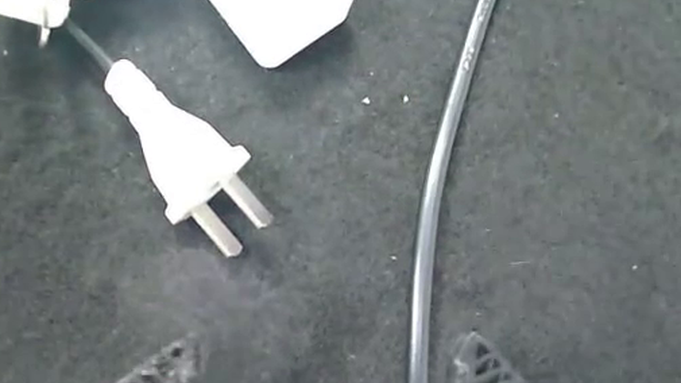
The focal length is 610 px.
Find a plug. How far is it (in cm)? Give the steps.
Position in the image: (192, 162)
Edges: (157, 188), (207, 123)
Size in pixels = √((207 - 157)² + (188 - 123)²) = 82 px
Physical size ≈ 2.0 cm
Depth = focal length · physical size / size in pixels = 610 · 2.0 / 82 = 14.9 cm
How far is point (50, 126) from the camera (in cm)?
16.0
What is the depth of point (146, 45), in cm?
16.3
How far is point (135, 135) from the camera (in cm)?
16.0
